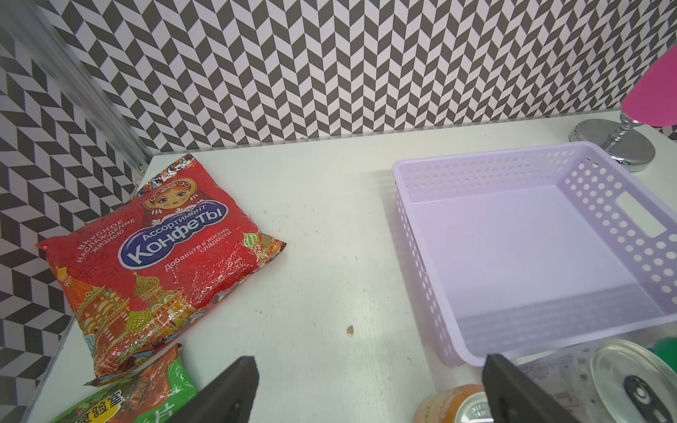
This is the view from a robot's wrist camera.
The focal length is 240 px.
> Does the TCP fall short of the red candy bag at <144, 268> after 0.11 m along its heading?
yes
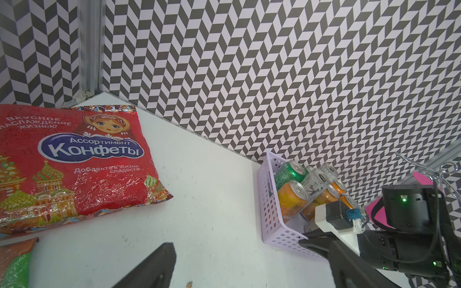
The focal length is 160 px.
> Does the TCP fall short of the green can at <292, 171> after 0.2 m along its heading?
yes
